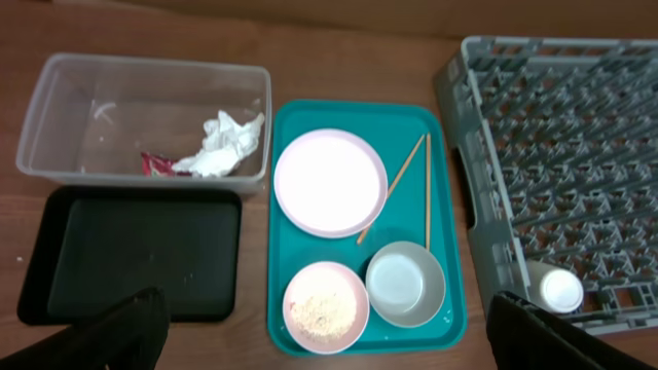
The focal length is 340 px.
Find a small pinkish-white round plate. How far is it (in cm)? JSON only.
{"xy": [330, 171], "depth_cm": 56.8}
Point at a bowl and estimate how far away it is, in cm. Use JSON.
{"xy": [405, 279], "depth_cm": 52.5}
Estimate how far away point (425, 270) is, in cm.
52.0
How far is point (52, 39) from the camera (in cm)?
58.7
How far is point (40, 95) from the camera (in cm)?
44.8
